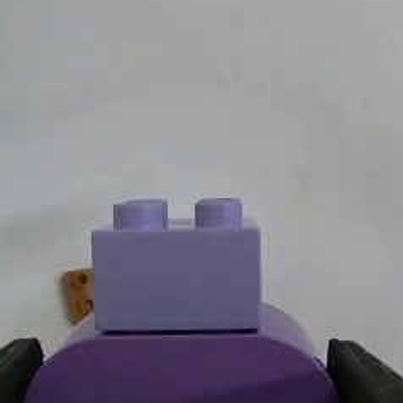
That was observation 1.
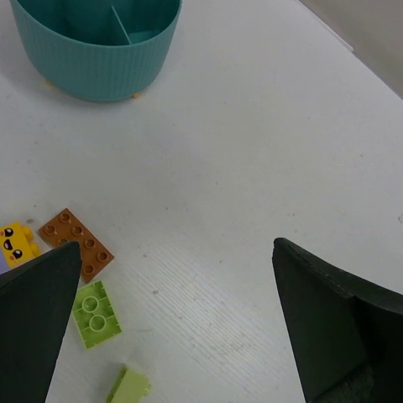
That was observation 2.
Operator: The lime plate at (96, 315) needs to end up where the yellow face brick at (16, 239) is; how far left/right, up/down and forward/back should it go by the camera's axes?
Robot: Left: 6.1 centimetres, then up: 6.1 centimetres, then back: 0.7 centimetres.
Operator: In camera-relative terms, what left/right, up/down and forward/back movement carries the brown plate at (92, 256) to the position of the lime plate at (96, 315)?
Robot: Right: 1.0 centimetres, then down: 4.3 centimetres, then back: 2.6 centimetres.
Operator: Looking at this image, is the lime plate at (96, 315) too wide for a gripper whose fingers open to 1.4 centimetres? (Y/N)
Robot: Y.
